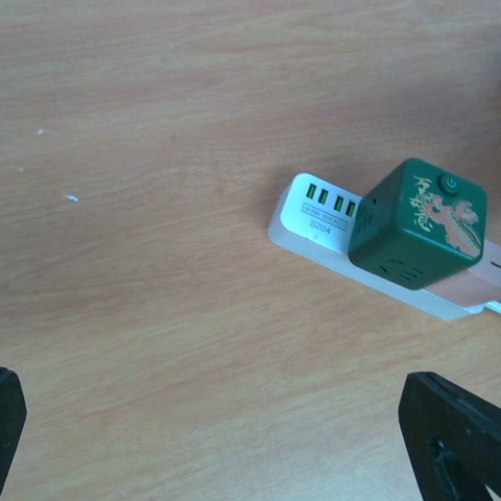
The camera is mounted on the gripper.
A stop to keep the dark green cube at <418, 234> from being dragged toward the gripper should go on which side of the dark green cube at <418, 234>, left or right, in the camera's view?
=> Left.
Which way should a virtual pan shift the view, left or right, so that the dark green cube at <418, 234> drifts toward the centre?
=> Right.
